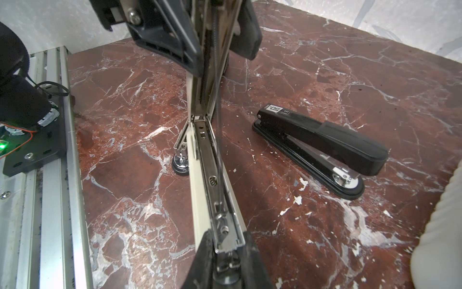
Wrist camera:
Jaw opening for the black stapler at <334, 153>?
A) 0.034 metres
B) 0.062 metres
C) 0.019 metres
B)
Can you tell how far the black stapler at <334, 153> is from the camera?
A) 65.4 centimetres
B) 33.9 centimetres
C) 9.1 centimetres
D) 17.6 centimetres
D)
